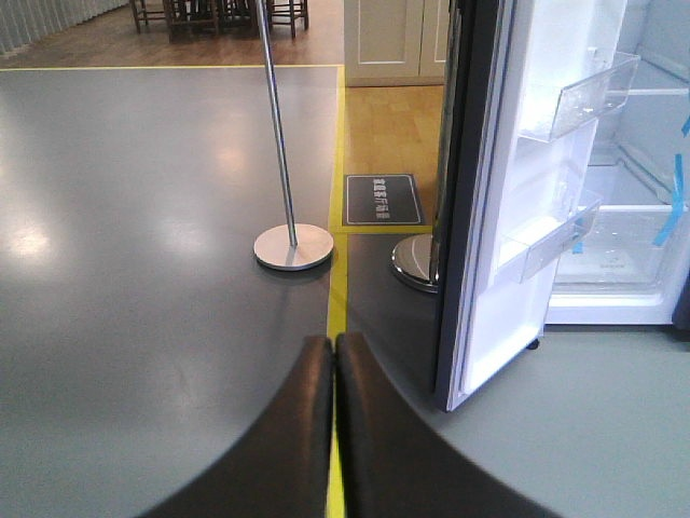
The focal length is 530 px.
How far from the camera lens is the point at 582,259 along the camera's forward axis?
1.544m

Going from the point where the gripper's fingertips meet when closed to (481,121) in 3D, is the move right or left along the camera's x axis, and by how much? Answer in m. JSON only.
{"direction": "right", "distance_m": 0.241}

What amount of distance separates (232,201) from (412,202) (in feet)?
2.495

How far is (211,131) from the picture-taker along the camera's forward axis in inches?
112.91

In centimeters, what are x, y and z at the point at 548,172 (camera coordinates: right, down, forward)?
(42.5, -12.6, 105.5)

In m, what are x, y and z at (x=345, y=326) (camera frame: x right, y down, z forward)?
(0.040, 0.268, 1.583)

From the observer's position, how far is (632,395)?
4.387 feet

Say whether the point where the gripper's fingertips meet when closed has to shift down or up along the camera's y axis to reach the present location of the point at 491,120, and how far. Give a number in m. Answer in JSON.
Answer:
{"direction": "up", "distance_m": 0.217}

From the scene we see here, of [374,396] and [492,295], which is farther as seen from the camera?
[492,295]

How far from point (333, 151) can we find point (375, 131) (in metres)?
0.400

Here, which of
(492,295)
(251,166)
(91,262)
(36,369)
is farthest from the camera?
(251,166)

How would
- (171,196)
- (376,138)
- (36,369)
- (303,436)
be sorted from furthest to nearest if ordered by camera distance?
1. (376,138)
2. (171,196)
3. (36,369)
4. (303,436)

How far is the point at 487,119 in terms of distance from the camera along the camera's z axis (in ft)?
2.824

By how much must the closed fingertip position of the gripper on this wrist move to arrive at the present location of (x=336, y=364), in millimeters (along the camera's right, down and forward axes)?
(1, -2, -4)

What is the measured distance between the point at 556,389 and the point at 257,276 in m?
0.921

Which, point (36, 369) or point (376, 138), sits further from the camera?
point (376, 138)

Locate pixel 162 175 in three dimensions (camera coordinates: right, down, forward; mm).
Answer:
(-764, -275, 2410)

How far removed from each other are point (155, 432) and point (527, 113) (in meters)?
1.012

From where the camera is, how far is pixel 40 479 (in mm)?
1121

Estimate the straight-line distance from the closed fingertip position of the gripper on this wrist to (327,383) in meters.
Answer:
0.015

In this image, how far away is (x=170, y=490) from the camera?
1082 mm

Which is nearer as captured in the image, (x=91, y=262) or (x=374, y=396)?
(x=374, y=396)

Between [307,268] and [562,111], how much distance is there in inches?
42.86

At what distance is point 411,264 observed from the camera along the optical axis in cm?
180.6

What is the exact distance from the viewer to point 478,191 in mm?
926

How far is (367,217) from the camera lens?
2.176m

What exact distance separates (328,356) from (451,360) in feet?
3.664
